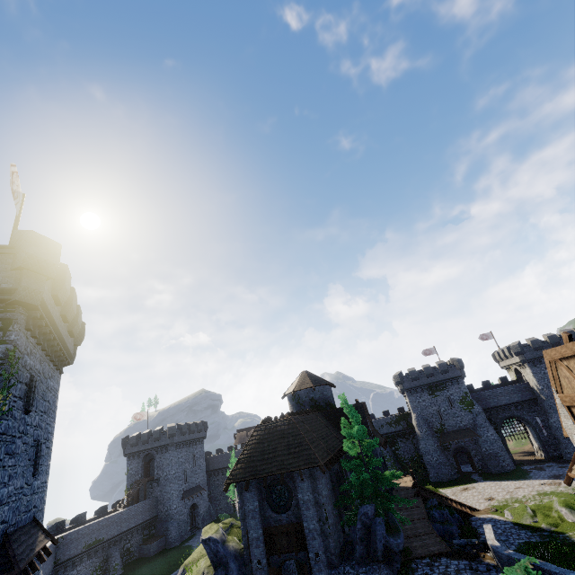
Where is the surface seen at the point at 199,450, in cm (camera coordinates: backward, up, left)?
(-5712, -3240, 1741)

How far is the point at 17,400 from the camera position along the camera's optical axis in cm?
1172

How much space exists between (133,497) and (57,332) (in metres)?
48.5

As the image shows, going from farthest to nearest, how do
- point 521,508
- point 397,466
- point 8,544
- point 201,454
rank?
point 201,454 → point 397,466 → point 521,508 → point 8,544

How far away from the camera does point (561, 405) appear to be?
1118 centimetres

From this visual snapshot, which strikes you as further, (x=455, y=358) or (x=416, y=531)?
(x=455, y=358)

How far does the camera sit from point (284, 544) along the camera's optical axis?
18.1 meters

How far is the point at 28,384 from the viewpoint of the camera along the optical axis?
12.9 m

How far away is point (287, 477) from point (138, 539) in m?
41.5

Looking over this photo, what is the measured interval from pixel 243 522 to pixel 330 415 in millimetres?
14444

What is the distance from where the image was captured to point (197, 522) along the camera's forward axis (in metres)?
51.0

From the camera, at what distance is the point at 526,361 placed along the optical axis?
47.4 metres

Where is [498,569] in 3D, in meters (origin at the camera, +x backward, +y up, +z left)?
(-14.98, -14.67, -10.98)

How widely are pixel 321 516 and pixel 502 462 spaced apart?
137 feet

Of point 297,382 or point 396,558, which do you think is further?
point 297,382

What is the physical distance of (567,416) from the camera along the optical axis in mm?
11008

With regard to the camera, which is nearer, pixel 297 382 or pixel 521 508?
pixel 521 508

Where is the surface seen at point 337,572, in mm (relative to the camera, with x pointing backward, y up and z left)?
(-16562, -16433, -2873)

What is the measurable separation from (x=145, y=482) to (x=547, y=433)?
66289mm

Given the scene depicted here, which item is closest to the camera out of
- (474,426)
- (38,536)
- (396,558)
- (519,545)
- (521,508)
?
(38,536)

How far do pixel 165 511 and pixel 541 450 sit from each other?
62.3 metres

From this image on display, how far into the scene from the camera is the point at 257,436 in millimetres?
21875

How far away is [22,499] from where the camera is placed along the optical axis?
41.0 feet
